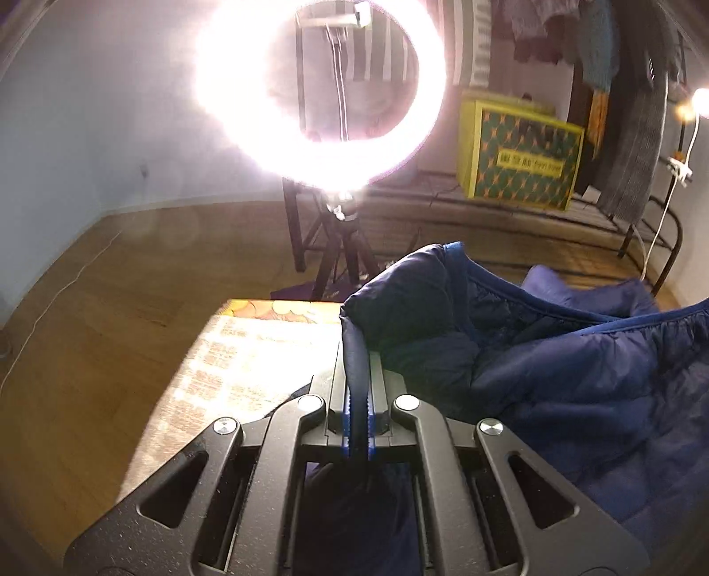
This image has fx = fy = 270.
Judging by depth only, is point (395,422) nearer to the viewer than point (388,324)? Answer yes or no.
Yes.
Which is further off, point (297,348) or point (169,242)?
Point (169,242).
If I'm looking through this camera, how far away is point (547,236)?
38.1 inches.
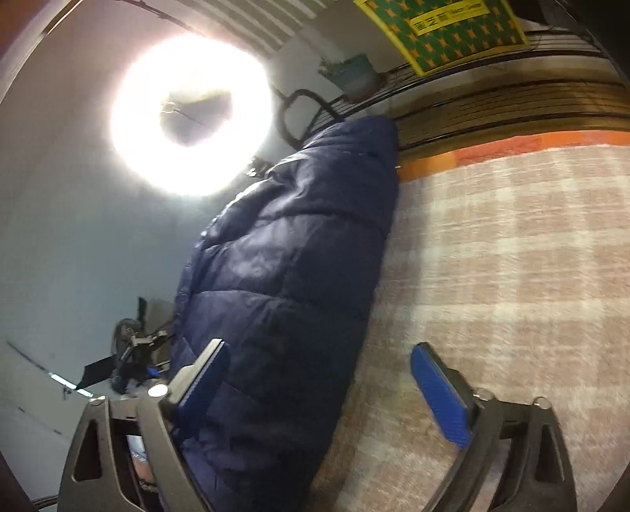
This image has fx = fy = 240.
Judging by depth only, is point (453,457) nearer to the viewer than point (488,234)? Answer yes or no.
Yes.
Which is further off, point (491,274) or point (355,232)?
Point (355,232).
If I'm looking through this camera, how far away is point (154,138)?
13.5 inches.
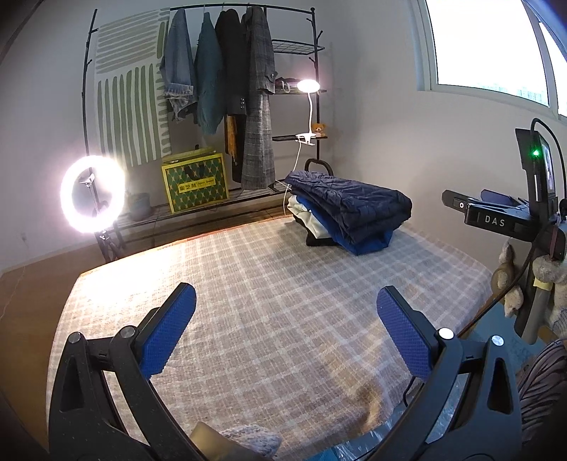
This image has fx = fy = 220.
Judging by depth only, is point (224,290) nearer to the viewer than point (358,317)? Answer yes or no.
No.
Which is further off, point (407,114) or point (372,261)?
Point (407,114).
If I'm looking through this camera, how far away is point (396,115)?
46.0 inches.
